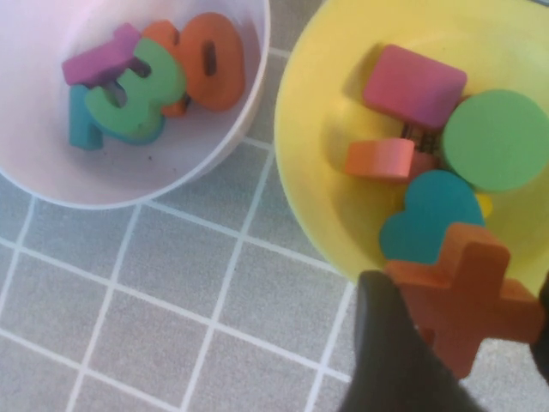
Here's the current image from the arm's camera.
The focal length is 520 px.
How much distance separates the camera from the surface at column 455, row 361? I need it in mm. 120 millimeters
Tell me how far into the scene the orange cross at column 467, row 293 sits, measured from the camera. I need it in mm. 116 millimeters
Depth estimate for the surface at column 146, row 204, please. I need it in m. 0.225 meters
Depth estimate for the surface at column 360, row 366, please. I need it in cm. 7.6 centimeters
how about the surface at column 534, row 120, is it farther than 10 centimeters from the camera Yes
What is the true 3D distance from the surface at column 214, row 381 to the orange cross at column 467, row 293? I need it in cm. 13.0 centimeters
